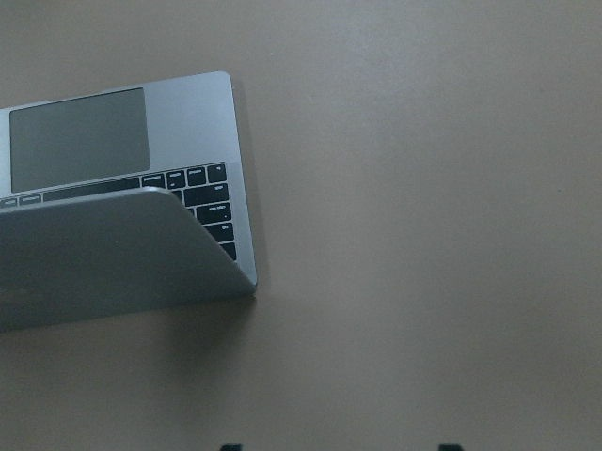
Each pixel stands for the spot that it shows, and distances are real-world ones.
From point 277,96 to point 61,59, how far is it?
22.6 cm

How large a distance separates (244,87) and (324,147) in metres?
0.10

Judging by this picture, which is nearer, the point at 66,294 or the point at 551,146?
the point at 66,294

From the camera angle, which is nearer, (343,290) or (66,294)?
(66,294)

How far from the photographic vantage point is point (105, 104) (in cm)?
41.8

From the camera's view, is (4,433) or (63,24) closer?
(4,433)

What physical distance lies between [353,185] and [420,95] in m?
0.11

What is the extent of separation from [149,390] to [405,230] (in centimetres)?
26.6

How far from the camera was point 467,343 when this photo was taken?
1.207 feet

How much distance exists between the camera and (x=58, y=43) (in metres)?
0.44

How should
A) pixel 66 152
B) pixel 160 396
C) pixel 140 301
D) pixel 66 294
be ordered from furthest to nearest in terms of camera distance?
pixel 66 152, pixel 160 396, pixel 140 301, pixel 66 294

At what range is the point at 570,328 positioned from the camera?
1.196 feet

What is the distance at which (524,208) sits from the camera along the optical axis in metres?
0.38

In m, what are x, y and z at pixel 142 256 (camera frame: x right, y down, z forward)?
(-0.094, 0.019, 0.256)

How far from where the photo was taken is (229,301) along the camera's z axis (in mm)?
387

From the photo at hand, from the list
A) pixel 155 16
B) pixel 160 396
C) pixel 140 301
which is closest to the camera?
pixel 140 301

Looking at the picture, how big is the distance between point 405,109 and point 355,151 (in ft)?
0.21

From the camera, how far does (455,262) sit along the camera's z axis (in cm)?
38.0

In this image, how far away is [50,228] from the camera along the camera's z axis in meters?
0.20

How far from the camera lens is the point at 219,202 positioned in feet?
1.29

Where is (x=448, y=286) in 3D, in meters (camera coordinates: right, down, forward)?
(0.127, 0.054, 0.377)

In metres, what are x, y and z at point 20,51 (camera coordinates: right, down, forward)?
(-0.291, -0.179, 0.446)

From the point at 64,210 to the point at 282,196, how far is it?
0.23 metres
